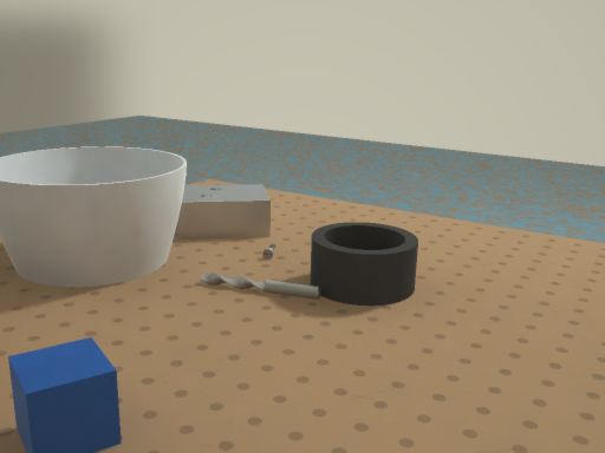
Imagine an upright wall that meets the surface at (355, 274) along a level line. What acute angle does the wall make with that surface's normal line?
90°
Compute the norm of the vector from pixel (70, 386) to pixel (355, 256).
28 cm
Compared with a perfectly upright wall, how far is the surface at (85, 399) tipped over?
0°
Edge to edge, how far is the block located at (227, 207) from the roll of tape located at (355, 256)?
12 cm
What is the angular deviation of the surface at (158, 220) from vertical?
12°
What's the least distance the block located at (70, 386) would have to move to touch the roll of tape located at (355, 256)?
24 cm
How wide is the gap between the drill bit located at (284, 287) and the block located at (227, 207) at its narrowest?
13 cm
